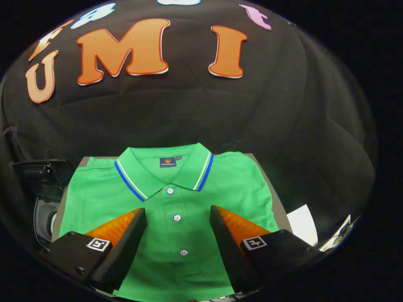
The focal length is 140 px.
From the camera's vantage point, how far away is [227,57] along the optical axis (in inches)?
17.80

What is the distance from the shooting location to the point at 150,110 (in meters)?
0.550

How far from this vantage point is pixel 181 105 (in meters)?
0.576

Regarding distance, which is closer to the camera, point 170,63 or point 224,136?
point 170,63

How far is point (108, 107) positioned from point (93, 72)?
0.733 ft

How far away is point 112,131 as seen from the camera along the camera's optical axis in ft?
1.827

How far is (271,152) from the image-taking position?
933 millimetres

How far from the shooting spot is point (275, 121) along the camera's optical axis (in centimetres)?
75.4

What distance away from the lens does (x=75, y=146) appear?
1.728 ft

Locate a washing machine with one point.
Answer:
(45, 201)

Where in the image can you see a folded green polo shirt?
(169, 201)

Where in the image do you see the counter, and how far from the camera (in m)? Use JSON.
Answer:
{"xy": [279, 210], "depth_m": 0.227}

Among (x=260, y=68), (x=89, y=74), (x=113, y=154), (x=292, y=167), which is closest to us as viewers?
(x=89, y=74)

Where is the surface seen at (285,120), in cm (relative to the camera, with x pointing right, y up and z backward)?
(59.0, 23.9, -77.1)

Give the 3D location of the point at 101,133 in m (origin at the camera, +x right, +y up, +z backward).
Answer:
(-0.500, 0.109, -0.542)

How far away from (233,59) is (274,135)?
24.05 inches

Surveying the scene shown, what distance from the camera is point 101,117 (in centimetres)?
49.3

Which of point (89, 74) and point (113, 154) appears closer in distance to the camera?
point (89, 74)

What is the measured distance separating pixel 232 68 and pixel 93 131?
0.771 meters

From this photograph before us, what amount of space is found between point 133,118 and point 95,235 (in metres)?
0.601
